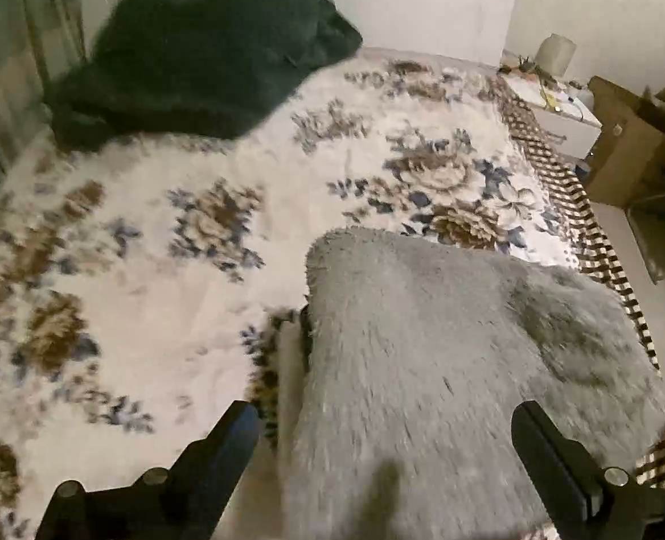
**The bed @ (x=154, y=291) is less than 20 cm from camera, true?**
no

